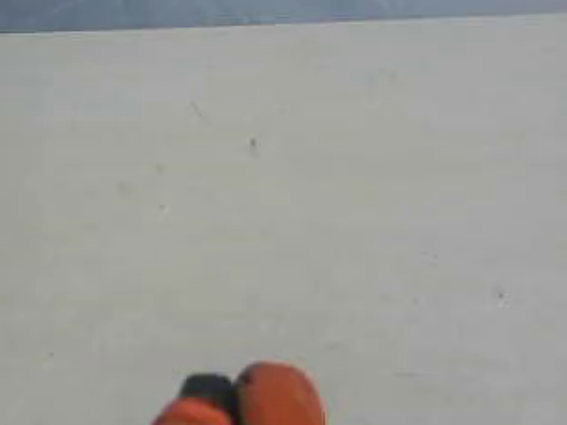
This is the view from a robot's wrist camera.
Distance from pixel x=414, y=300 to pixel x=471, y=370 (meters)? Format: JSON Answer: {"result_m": 0.047}
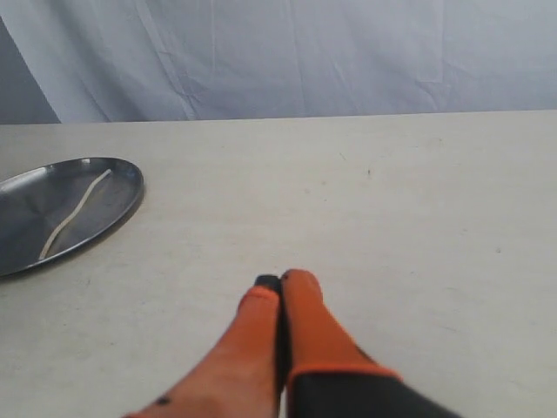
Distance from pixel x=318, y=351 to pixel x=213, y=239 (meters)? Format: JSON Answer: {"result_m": 0.391}
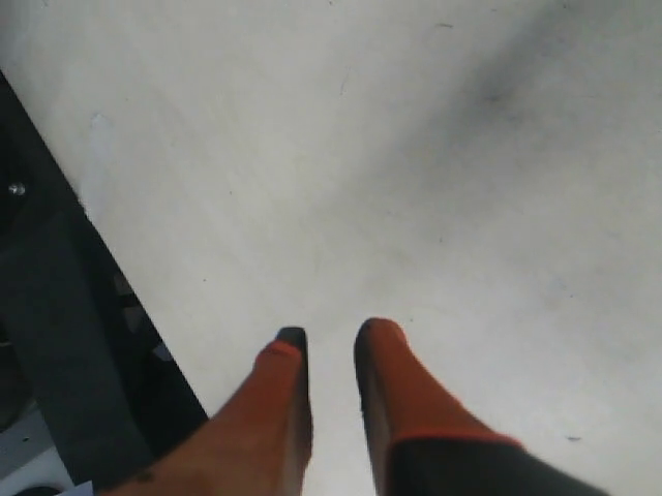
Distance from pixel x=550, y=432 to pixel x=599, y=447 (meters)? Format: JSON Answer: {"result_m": 0.018}
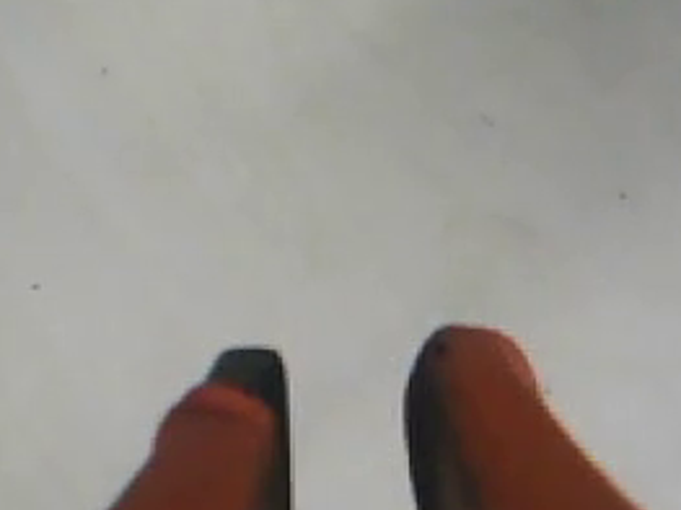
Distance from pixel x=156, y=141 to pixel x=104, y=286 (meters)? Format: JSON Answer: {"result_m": 0.036}
